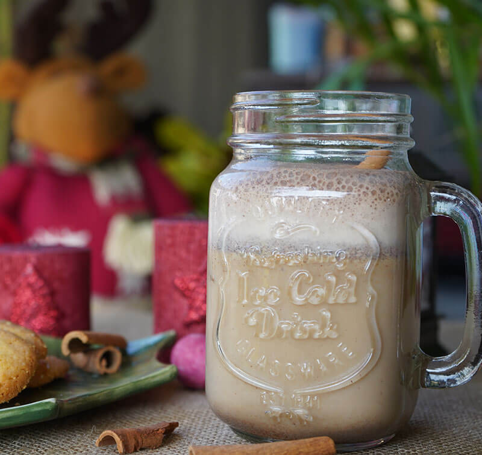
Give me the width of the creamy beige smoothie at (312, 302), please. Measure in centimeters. 7.8 centimeters
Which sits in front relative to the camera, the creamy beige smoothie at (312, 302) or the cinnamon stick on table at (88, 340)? the creamy beige smoothie
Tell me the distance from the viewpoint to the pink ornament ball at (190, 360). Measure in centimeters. 45.6 centimeters
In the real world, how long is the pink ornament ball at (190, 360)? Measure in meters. 0.025 meters
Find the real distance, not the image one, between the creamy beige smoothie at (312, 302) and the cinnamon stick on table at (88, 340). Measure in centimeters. 11.5 centimeters
